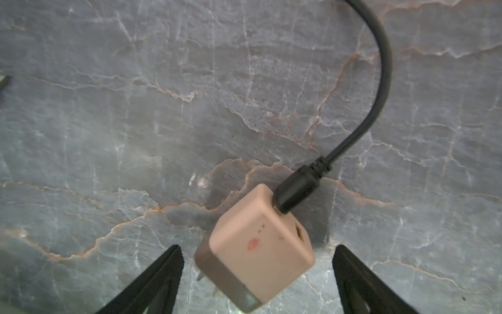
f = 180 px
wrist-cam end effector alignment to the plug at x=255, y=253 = 0.0 centimeters to the left / 1.7 centimeters up
